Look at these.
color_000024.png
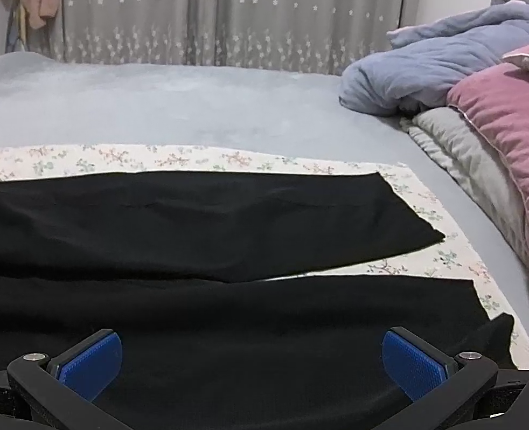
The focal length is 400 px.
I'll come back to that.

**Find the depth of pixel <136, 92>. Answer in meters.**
Approximately 1.030 m.

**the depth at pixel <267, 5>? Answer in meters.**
Approximately 2.074 m.

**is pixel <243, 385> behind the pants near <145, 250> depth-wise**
No.

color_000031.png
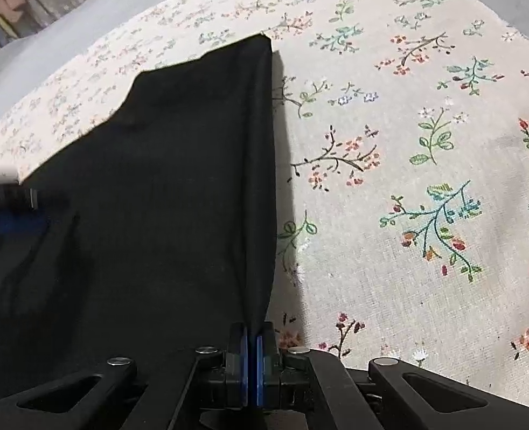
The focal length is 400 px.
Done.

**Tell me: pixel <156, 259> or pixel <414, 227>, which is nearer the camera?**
Pixel <414, 227>.

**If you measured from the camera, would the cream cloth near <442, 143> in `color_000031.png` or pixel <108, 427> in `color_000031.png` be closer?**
Pixel <108, 427> in `color_000031.png`.

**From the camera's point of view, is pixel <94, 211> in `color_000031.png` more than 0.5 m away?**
No.

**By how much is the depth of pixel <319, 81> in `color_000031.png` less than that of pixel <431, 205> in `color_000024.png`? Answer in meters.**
0.353 m.

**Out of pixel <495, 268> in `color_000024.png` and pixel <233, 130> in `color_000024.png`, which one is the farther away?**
Pixel <233, 130> in `color_000024.png`.

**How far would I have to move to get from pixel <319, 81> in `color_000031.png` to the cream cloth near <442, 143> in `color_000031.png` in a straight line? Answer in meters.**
Approximately 0.102 m.

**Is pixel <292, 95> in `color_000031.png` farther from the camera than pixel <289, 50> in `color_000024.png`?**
No.

